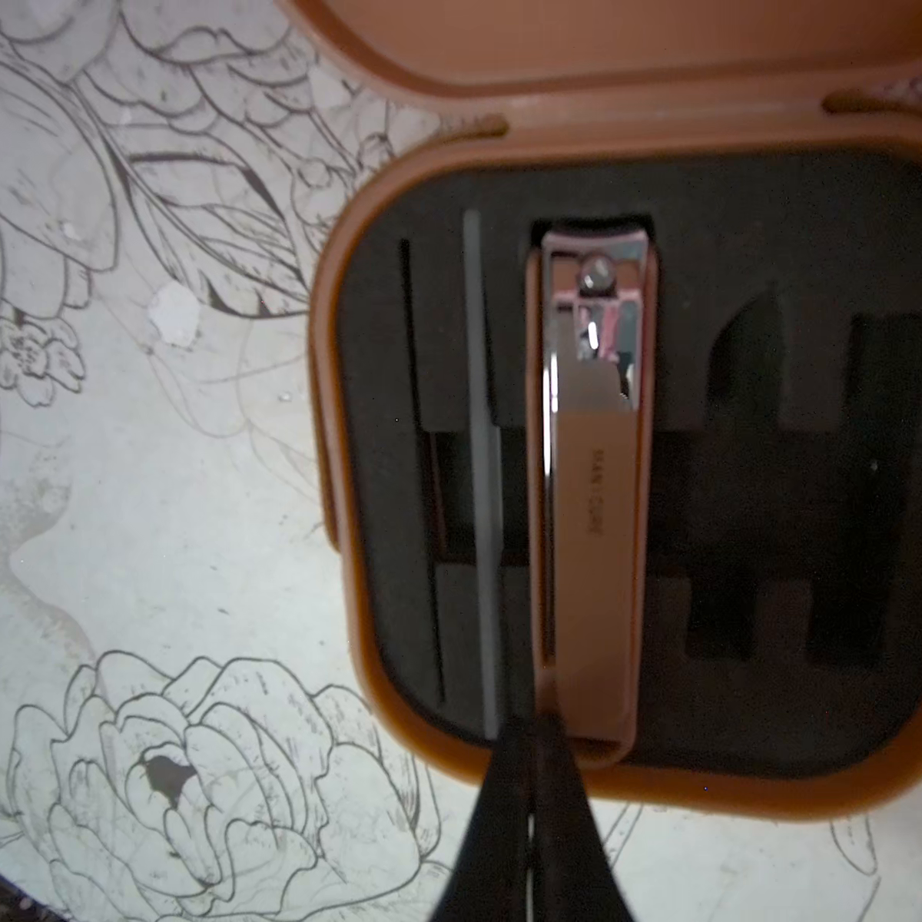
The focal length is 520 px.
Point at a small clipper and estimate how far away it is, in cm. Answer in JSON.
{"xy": [592, 273], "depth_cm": 7.6}
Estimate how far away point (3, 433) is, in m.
0.119
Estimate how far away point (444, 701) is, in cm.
9.8
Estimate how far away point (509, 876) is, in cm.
6.2
